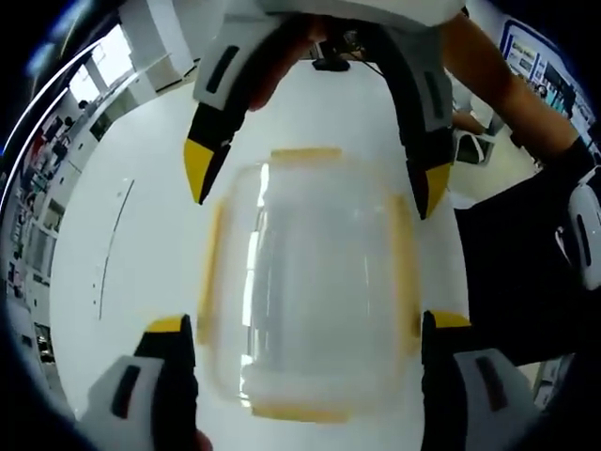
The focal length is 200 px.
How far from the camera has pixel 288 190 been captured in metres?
0.244

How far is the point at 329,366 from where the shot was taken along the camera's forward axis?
0.521 ft

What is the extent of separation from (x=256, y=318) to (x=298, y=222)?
11.6 cm

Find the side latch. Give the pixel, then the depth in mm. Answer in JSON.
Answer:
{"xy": [406, 254], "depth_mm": 200}

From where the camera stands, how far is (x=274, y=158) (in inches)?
10.53

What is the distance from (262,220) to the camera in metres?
0.229

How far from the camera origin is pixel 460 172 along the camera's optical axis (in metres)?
1.137

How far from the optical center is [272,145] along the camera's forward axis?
0.279 m

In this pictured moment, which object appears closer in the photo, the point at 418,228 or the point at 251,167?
the point at 418,228

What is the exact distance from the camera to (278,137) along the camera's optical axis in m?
0.284

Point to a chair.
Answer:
[474,150]

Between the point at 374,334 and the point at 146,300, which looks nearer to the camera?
the point at 374,334

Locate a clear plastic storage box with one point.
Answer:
(310,273)

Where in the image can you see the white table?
(131, 254)

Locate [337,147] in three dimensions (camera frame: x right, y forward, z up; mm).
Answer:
(46, 267, 110)

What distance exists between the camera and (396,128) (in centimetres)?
28.4

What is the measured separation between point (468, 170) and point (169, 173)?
1.819m

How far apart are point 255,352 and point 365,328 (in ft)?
0.377

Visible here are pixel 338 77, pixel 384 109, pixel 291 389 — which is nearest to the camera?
pixel 291 389

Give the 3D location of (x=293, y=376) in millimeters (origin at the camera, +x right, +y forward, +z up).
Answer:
(-12, 156, -152)

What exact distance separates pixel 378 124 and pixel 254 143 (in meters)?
0.209
